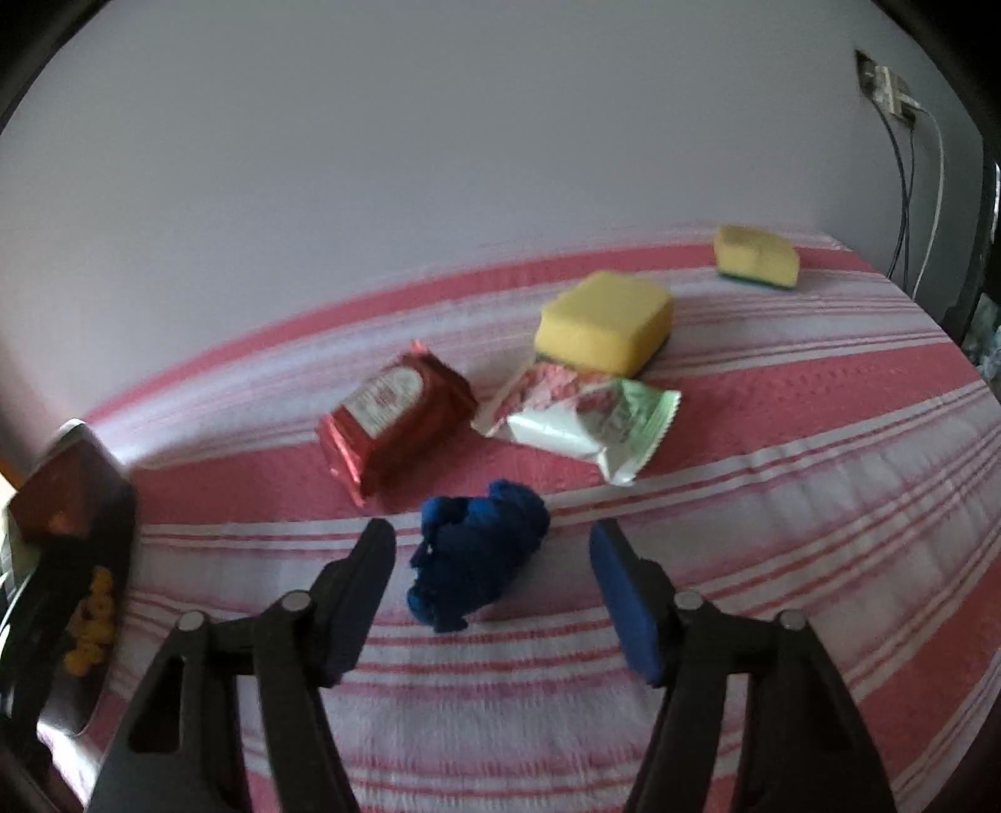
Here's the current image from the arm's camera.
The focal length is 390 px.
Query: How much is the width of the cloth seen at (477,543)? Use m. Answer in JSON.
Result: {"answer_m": 0.038}
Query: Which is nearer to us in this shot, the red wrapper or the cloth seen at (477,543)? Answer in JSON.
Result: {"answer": "cloth"}
